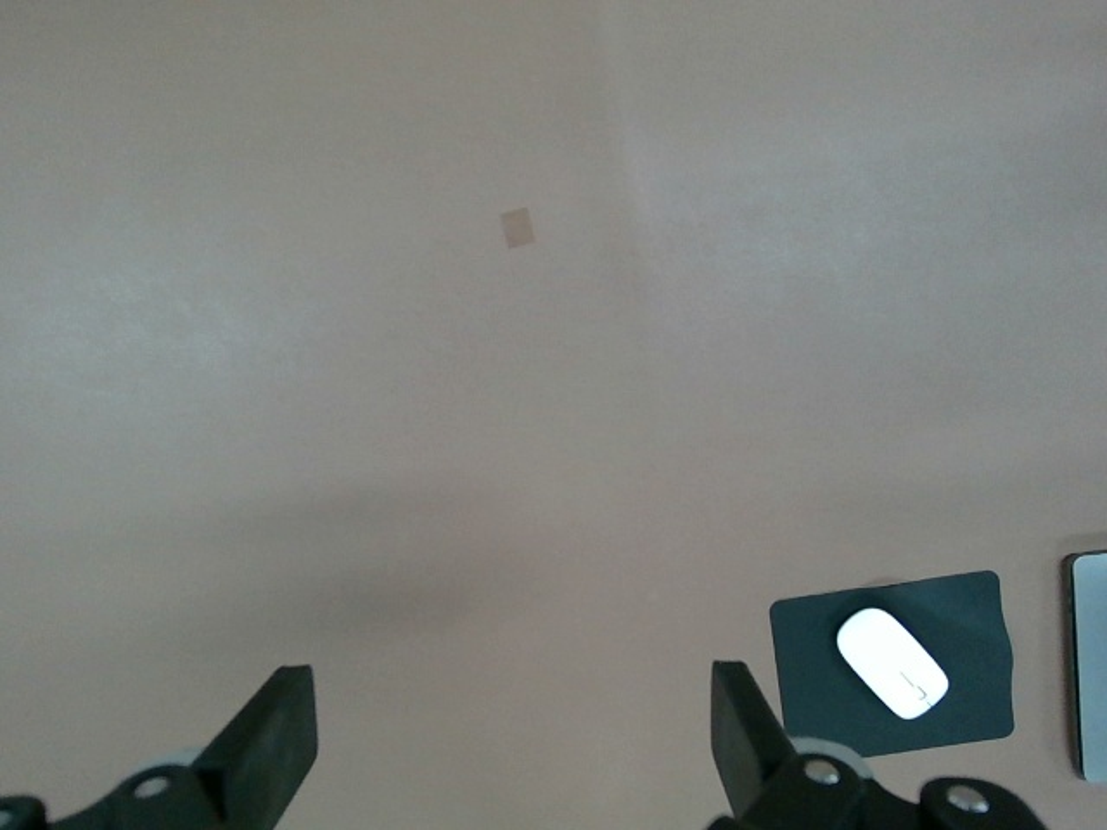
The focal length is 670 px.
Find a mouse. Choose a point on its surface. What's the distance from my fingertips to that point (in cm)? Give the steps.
Where the fingertips would meet: pixel (516, 675), depth ≈ 16.4 cm
Mouse: pixel (893, 664), depth ≈ 58.5 cm
Forward = object depth - fingertip depth = 58.5 - 16.4 = 42.1 cm
Right of the fingertips ≈ 30.4 cm
Down from the fingertips ≈ 15.1 cm
Total distance = sqrt(forward^2 + right^2 + down^2) = sqrt(42.1^2 + 30.4^2 + 15.1^2) = 54.1 cm
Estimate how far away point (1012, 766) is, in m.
0.617
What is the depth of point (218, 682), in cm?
61.7
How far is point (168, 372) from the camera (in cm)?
58.5
